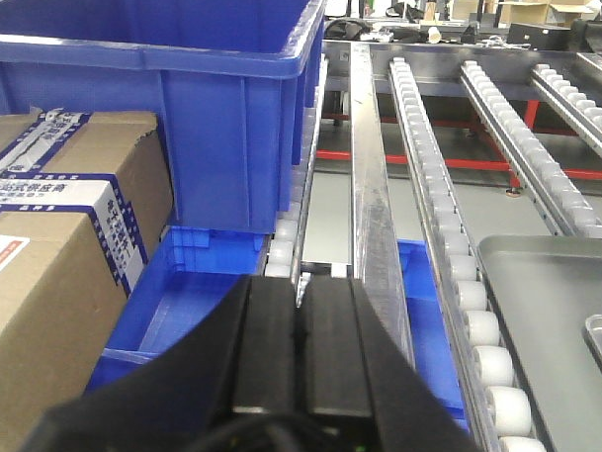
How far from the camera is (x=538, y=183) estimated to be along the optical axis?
594 mm

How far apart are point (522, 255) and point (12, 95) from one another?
1.489 ft

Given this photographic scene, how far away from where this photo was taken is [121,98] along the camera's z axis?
1.258 ft

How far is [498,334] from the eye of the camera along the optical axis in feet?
1.215

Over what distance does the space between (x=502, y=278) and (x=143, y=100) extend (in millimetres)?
331

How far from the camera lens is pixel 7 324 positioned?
0.222 m

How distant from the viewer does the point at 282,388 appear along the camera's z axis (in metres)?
0.082

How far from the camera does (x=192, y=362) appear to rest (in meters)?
0.081

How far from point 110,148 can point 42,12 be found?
0.308m

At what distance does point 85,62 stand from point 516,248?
1.273ft

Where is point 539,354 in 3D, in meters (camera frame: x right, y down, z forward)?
(0.167, 0.090, 0.354)

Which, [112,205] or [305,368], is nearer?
[305,368]

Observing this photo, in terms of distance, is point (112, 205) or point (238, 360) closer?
point (238, 360)

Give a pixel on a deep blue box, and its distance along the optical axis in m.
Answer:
(183, 88), 0.372 m

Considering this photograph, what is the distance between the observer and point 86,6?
0.630 meters

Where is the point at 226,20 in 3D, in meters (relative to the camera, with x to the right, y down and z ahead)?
(-0.111, -0.308, 0.717)

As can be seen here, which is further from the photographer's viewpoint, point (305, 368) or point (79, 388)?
point (79, 388)

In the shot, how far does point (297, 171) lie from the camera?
54.8cm
